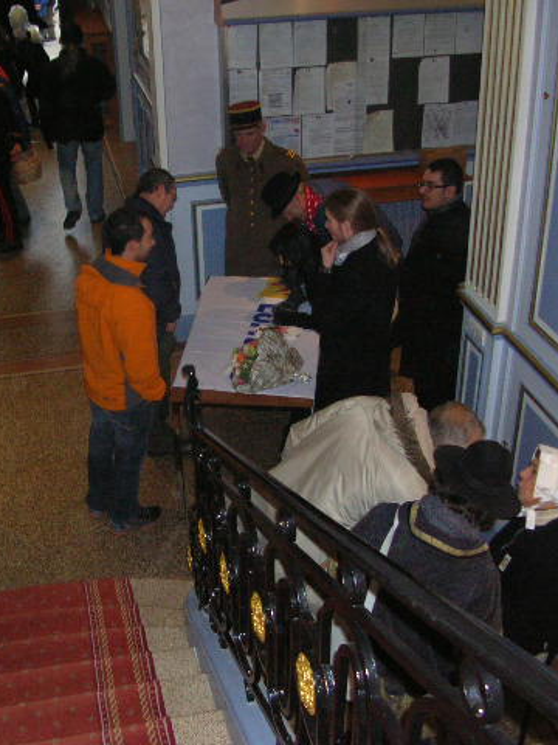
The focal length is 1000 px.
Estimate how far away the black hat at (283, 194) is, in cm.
566.1
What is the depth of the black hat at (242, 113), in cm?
607.3
